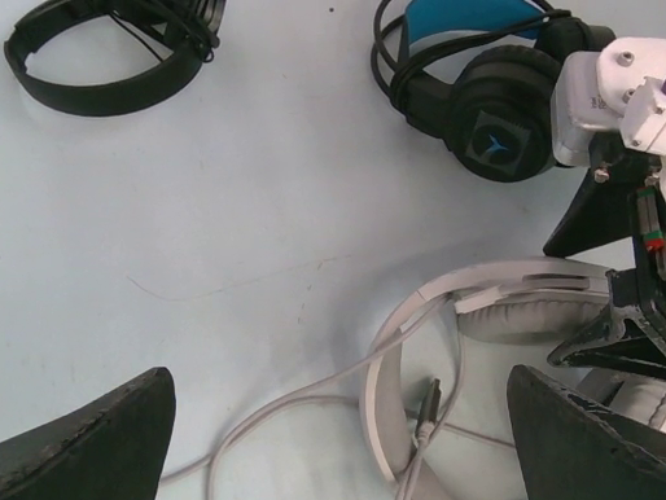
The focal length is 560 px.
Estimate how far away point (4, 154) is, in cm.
42.5
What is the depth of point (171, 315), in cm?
39.5
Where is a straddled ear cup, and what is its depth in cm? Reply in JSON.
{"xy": [539, 320], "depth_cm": 35.3}
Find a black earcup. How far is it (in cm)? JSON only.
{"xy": [498, 139], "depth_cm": 41.1}
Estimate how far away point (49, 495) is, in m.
0.08
